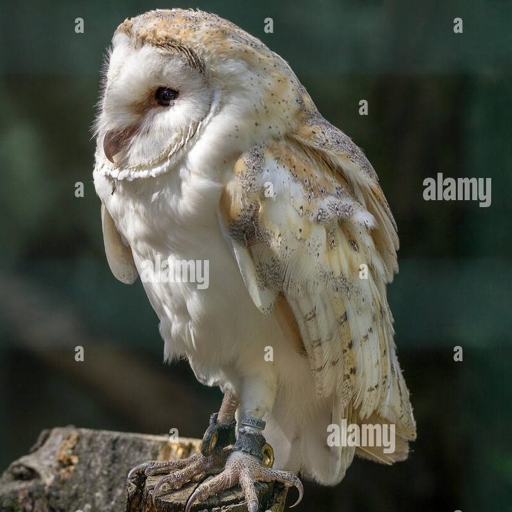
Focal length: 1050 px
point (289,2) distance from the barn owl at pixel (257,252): 33.3 centimeters.
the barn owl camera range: 65.3 centimeters.
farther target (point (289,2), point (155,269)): Point (289,2).
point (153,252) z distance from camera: 69.1 centimeters.
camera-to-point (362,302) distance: 68.6 centimeters.
